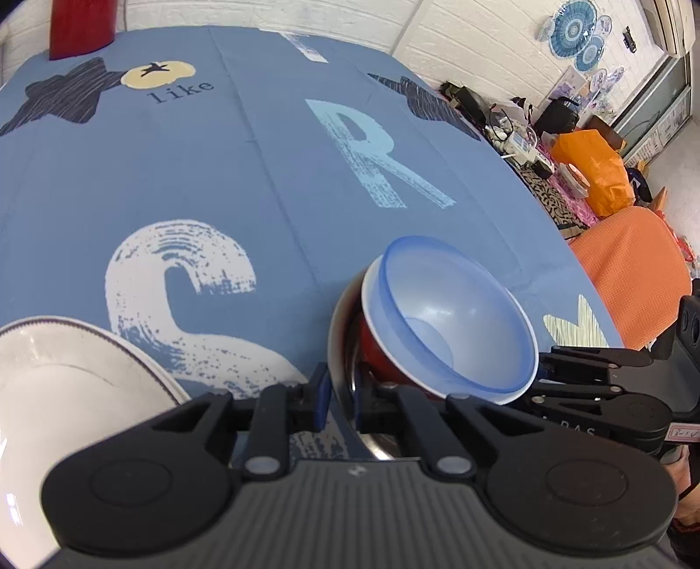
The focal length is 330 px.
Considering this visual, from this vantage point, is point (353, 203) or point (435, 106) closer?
point (353, 203)

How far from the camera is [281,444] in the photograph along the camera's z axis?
0.222 ft

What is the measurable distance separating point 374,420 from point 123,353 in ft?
0.358

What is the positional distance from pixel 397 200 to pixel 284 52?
15.84 inches

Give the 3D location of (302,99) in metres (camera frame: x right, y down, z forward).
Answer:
(-0.076, -0.250, 0.369)

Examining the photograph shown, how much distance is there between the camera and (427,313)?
0.201 m

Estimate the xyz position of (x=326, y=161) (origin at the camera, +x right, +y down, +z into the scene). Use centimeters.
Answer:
(-3.5, -13.1, 31.0)

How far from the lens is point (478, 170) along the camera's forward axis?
452 mm

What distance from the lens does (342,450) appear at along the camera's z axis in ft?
0.577

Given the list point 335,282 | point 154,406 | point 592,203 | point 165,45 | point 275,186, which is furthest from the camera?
point 592,203

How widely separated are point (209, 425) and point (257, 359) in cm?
11.4

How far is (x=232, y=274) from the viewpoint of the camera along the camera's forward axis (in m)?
0.205

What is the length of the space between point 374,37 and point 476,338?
82.0cm

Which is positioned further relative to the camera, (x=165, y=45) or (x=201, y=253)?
(x=165, y=45)

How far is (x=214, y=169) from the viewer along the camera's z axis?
0.807 ft

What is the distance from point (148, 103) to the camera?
0.853ft

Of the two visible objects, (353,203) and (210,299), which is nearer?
(210,299)

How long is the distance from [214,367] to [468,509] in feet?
0.532

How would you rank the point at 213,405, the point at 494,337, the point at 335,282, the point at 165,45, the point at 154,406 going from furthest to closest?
the point at 165,45, the point at 335,282, the point at 494,337, the point at 154,406, the point at 213,405

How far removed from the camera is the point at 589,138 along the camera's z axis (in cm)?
101.2

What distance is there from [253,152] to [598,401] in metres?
0.331

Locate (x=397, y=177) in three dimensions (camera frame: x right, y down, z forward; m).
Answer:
(0.040, -0.125, 0.344)

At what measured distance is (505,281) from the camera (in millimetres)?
326
